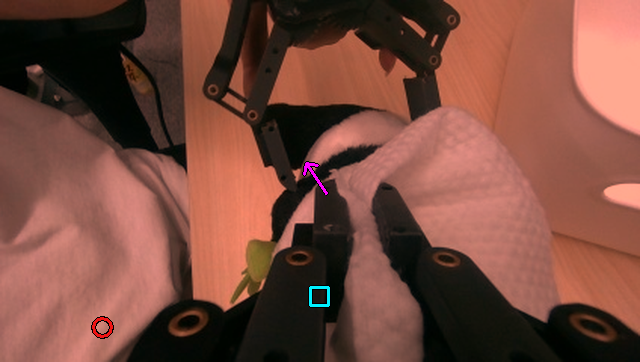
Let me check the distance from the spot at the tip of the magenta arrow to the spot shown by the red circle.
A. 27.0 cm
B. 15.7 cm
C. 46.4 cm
A. 27.0 cm

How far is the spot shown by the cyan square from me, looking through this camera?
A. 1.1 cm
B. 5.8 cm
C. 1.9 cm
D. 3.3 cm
B. 5.8 cm

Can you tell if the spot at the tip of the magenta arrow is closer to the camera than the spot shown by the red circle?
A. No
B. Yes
B. Yes

